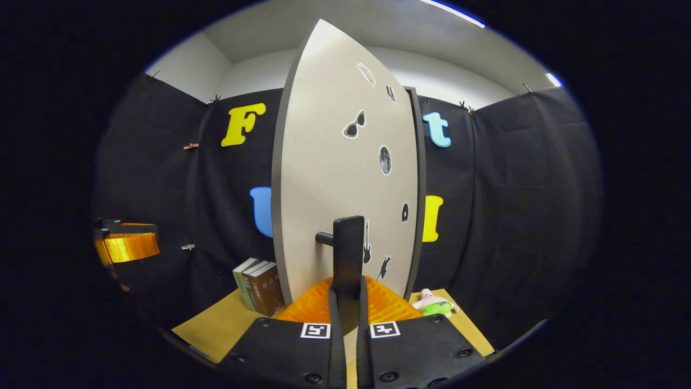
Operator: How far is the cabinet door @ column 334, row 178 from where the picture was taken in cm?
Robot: 15.2
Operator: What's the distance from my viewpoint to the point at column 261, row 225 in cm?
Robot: 72.6
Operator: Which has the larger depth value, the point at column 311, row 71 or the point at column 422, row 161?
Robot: point at column 422, row 161
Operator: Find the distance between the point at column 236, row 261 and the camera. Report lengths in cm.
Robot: 73.7
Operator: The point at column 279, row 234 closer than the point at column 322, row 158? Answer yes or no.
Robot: yes
